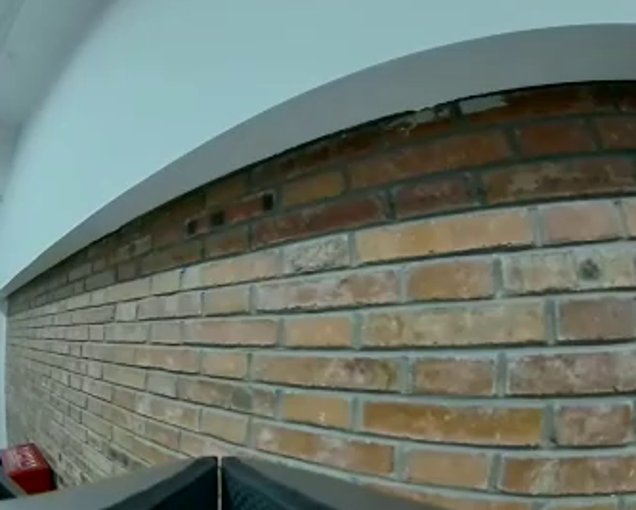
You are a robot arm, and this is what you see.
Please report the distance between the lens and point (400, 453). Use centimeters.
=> Around 32.9 cm.
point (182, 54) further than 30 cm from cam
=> Yes
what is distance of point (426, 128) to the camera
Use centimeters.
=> That's 42.8 cm.
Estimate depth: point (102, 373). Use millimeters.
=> I'd estimate 609 mm.
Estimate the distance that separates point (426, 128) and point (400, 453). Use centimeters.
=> Roughly 44.2 cm in a straight line.
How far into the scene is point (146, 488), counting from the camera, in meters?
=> Somewhere near 0.059 m.
